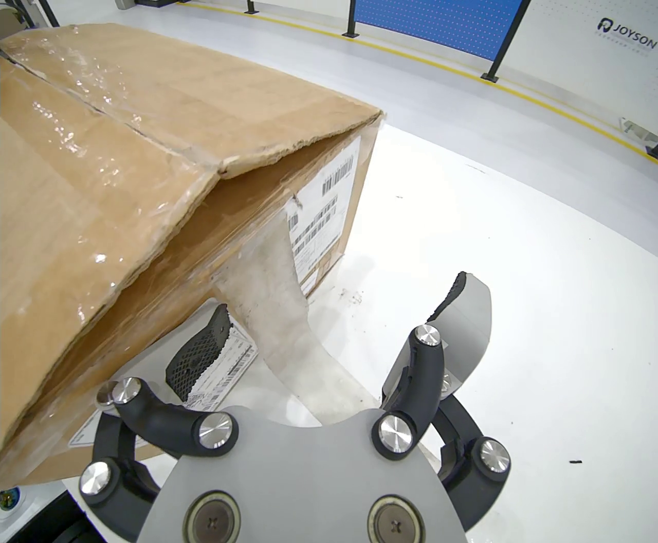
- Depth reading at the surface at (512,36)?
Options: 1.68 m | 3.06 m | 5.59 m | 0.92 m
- 1.68 m
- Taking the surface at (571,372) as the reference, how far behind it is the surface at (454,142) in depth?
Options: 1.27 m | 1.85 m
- 1.27 m
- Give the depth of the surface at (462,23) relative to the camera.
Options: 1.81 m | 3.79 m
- 1.81 m
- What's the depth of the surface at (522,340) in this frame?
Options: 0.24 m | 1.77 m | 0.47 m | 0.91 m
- 0.24 m
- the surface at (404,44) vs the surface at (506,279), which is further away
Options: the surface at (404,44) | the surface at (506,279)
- the surface at (404,44)
